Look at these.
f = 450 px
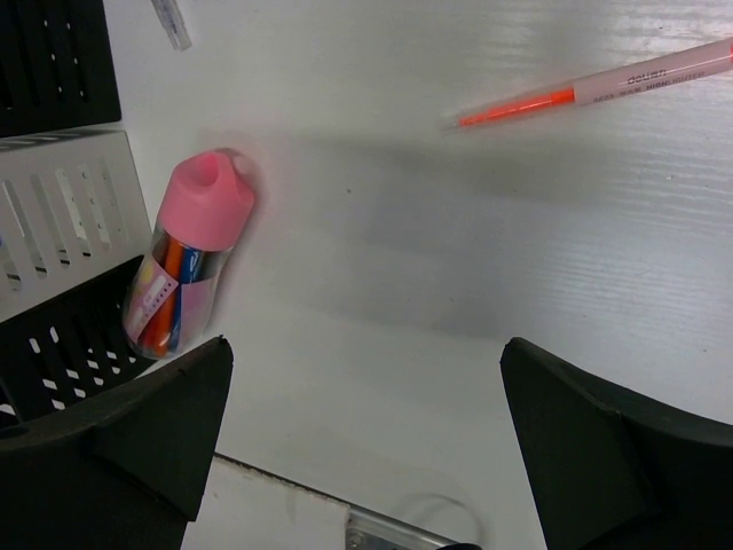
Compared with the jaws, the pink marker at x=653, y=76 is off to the right.
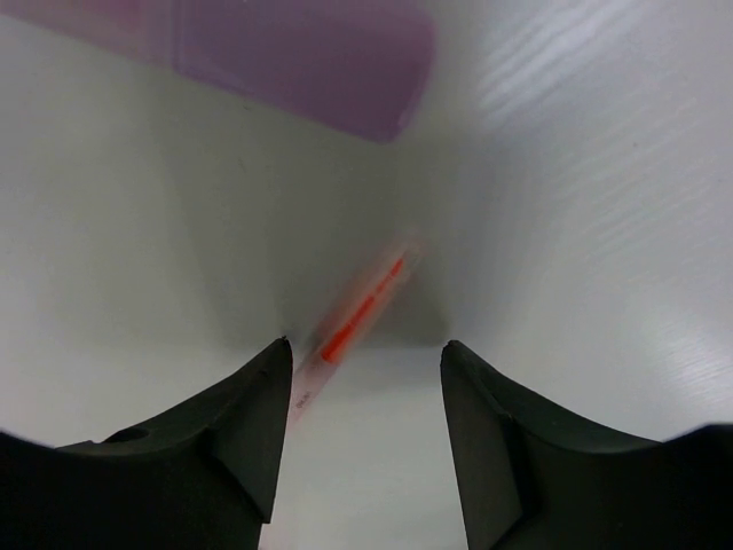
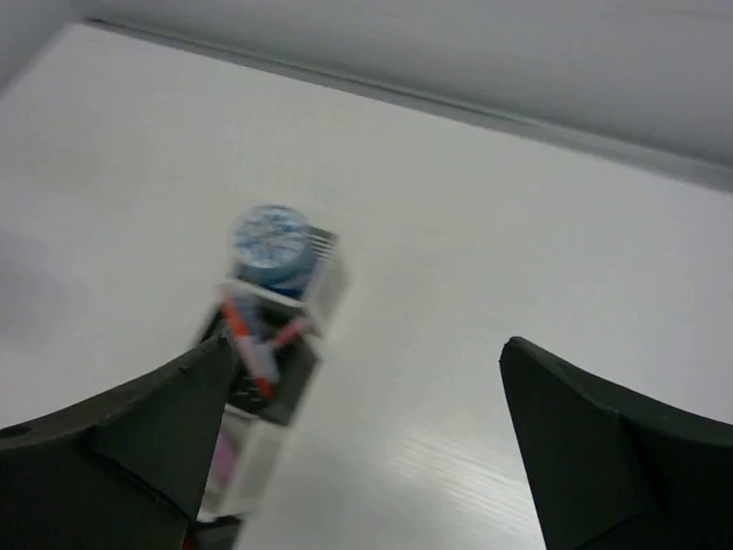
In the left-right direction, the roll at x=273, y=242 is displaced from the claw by 80 millimeters left.
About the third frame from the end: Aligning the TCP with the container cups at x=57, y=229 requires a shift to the left.
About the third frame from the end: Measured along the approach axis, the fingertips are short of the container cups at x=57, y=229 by 91 millimeters.
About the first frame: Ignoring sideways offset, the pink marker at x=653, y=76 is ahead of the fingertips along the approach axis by 77 millimeters.
